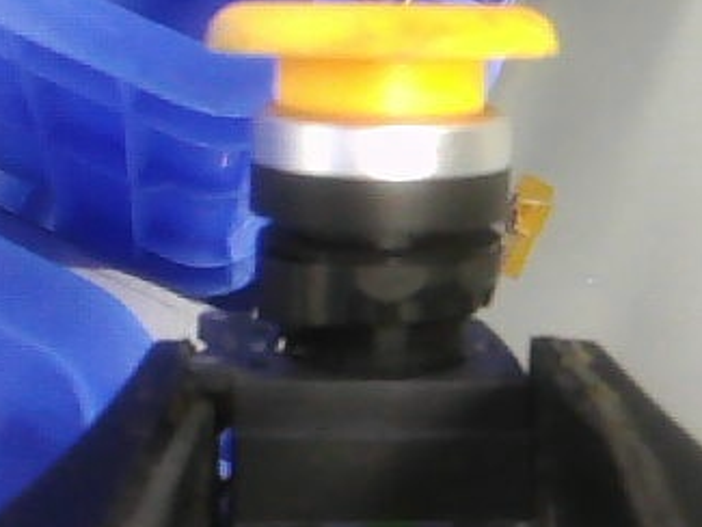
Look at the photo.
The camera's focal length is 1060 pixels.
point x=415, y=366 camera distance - 116 mm.
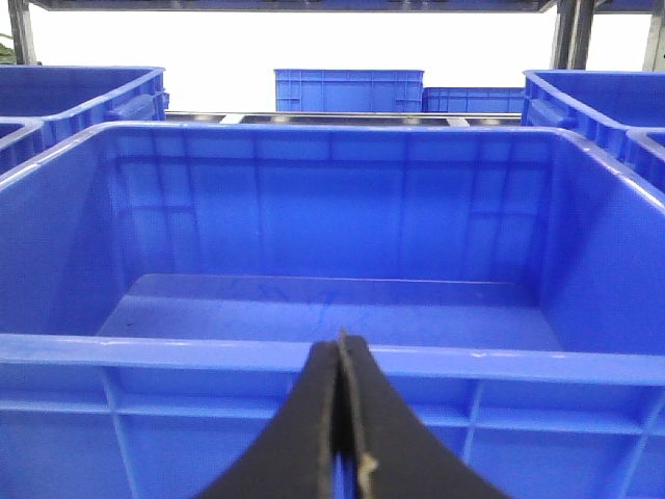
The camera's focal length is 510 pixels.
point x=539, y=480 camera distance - 214 mm.
